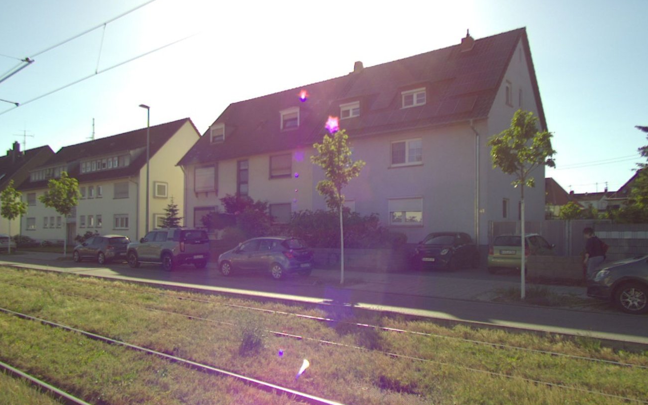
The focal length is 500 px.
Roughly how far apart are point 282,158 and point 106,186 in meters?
21.1

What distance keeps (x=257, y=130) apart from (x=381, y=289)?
21.2 metres

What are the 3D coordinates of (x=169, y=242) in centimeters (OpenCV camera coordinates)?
(-647, 162, 2043)

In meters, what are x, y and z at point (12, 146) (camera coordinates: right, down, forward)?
(-41.73, -7.35, 64.20)

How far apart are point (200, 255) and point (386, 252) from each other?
771 cm

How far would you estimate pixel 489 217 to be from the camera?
2269 centimetres

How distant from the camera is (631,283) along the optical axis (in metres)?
10.6

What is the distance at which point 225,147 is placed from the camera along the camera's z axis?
111 ft

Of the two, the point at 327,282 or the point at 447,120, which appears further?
the point at 447,120

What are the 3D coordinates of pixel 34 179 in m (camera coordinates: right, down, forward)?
(-32.02, -2.53, 52.91)

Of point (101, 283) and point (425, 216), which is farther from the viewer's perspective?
point (425, 216)

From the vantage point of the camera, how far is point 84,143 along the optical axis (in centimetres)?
5494

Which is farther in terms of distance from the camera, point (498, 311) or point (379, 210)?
point (379, 210)

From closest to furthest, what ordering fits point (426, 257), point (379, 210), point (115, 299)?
point (115, 299) < point (426, 257) < point (379, 210)

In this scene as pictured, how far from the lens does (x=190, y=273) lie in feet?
64.7

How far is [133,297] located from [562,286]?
1153 cm

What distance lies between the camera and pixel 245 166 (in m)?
32.4

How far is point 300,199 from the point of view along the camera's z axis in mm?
29167

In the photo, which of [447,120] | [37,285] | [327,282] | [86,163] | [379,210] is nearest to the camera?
[37,285]

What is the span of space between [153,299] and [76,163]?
145ft

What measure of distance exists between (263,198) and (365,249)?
31.0ft

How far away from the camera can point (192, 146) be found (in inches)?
1459

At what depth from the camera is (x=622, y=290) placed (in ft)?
35.2
